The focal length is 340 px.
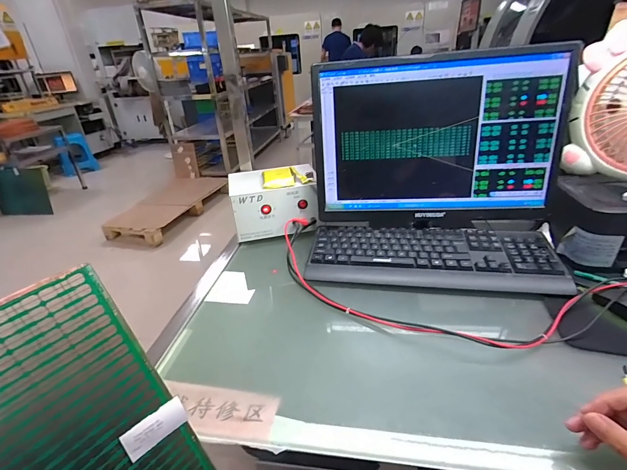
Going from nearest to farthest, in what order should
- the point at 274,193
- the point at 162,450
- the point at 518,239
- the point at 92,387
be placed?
1. the point at 92,387
2. the point at 162,450
3. the point at 518,239
4. the point at 274,193

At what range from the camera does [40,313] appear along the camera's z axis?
26.9 cm

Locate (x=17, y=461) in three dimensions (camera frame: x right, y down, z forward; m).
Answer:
(-0.225, 0.172, 0.255)

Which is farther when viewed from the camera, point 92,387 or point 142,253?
point 142,253

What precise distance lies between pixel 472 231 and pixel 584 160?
225 millimetres

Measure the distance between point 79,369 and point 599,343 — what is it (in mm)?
589

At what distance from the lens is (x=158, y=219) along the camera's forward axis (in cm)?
245.1

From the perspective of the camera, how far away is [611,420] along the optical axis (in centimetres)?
30.0

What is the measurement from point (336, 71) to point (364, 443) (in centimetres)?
57.3

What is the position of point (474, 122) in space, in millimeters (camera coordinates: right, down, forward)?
(289, -203, 604)

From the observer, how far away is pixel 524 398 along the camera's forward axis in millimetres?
418

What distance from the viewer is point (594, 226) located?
55.8 centimetres

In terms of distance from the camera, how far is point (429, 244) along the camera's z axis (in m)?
0.632

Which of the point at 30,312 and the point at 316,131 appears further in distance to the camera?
the point at 316,131

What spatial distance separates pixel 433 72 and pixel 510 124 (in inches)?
6.38

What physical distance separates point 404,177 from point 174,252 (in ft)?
6.707

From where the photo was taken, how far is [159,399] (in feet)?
1.073

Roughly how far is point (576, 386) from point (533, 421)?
0.232 feet

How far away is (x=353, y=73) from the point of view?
599 millimetres

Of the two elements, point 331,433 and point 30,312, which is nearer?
point 30,312

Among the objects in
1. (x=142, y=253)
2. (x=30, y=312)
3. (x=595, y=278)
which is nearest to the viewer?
(x=30, y=312)

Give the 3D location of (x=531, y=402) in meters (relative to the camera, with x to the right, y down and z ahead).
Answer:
(0.269, 0.207, 0.414)

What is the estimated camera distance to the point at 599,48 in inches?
22.92
